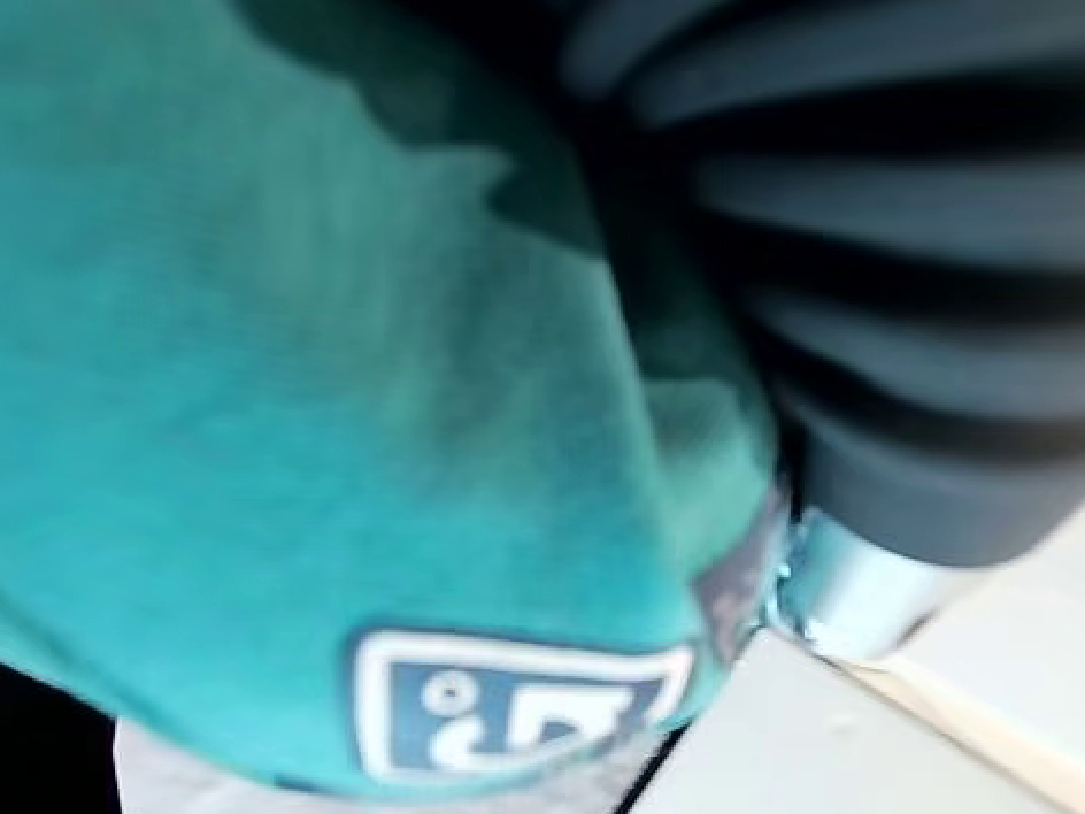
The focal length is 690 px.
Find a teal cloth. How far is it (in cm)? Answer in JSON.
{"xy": [210, 311], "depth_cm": 5.7}
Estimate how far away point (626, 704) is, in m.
0.074
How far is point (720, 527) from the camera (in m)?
0.077
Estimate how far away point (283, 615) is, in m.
0.068
